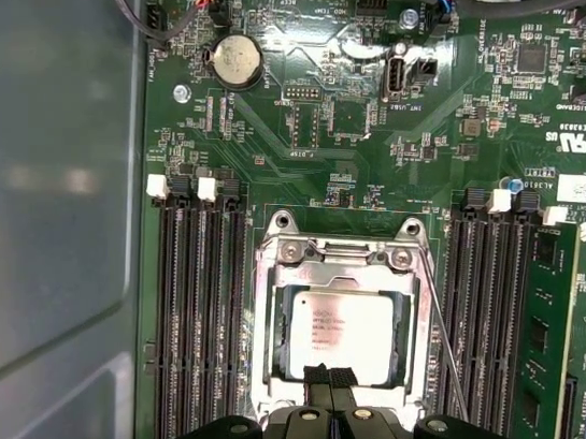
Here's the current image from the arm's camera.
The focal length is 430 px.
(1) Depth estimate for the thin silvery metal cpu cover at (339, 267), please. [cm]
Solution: Approximately 17.7 cm.
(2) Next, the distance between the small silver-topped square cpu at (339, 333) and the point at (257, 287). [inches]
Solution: Roughly 1.6 in in a straight line.
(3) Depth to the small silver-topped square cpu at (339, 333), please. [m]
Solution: The depth is 0.178 m.
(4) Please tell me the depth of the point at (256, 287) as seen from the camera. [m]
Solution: Roughly 0.185 m from the viewpoint.
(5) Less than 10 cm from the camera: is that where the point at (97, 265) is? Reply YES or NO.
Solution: NO
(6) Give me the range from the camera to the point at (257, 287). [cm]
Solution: Estimated at 18.5 cm.
